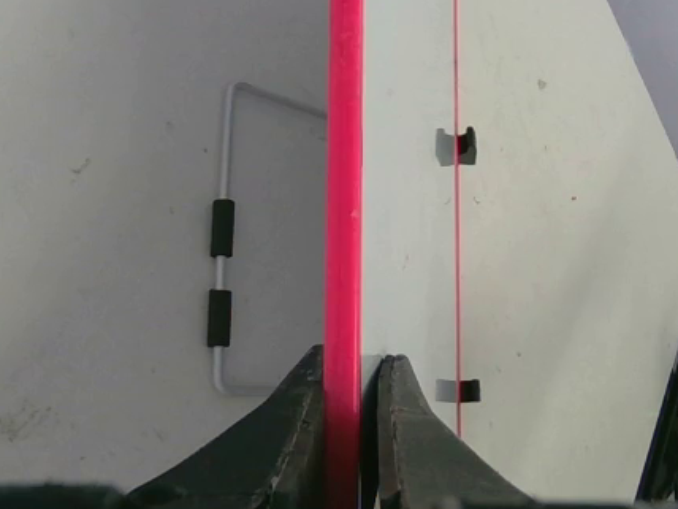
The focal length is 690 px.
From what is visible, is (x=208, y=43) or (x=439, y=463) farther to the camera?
(x=208, y=43)

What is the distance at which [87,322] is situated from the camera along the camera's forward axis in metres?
0.28

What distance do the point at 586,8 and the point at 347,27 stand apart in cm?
57.9

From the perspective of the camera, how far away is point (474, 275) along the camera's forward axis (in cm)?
45.7

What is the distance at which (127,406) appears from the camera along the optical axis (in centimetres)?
28.6

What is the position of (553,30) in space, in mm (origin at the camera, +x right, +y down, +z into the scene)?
(182, -188, 576)

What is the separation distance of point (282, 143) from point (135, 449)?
0.547ft

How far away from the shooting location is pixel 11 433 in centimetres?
25.6

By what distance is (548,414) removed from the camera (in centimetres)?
49.7

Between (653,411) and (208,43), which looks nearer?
(208,43)

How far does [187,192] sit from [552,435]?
0.33 metres

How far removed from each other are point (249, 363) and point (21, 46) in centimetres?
16.4

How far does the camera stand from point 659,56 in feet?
2.35

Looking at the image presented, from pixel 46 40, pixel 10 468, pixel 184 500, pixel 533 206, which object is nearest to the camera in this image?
pixel 184 500

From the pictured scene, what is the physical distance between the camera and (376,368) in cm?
12.7

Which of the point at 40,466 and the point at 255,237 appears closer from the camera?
the point at 40,466

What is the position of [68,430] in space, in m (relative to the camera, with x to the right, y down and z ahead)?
(-0.105, 0.069, 0.270)

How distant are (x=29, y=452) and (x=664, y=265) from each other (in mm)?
615

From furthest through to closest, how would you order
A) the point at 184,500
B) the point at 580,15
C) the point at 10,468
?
the point at 580,15 → the point at 10,468 → the point at 184,500

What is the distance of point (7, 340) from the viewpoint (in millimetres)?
260

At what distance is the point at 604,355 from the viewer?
0.57 m

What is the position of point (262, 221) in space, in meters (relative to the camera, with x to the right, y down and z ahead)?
(-0.038, -0.016, 0.346)

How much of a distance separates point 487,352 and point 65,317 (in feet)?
0.91
